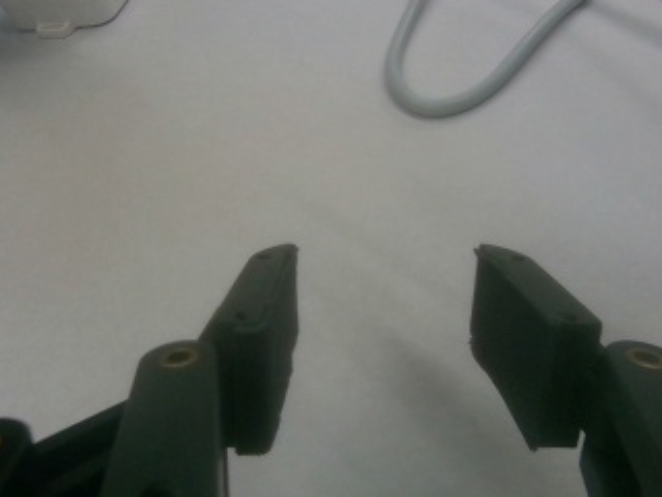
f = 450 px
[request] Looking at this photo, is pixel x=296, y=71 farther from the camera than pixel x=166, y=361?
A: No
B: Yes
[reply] B
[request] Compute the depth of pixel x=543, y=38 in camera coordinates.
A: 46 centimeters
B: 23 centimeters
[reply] B
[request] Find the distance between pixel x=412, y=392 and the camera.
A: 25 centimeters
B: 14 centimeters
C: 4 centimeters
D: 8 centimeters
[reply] B
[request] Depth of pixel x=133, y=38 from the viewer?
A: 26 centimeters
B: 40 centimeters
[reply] A
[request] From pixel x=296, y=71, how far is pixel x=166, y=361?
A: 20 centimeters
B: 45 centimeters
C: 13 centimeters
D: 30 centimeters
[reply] A
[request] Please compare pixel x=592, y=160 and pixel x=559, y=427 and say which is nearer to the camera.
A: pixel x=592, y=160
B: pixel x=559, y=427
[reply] B
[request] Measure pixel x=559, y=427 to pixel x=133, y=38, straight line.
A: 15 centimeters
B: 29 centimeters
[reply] B
